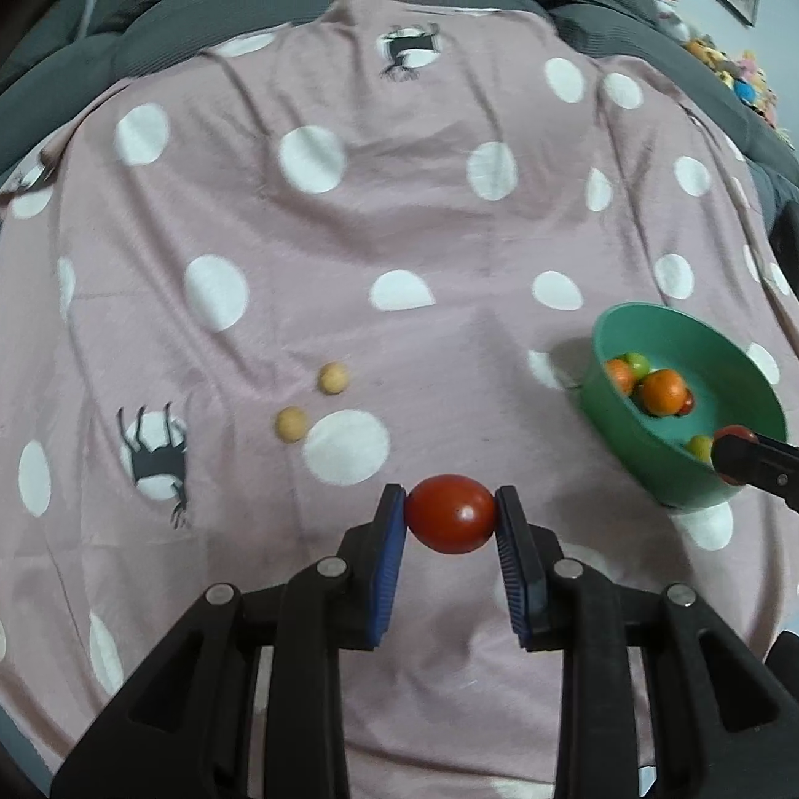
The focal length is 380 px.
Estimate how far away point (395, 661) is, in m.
0.16
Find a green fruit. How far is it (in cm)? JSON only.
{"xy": [639, 364], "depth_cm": 33.9}
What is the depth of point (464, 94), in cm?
30.5
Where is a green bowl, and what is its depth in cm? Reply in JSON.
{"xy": [731, 392], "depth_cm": 31.9}
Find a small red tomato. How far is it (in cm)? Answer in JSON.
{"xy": [448, 511], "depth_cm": 10.6}
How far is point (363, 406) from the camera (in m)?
0.32
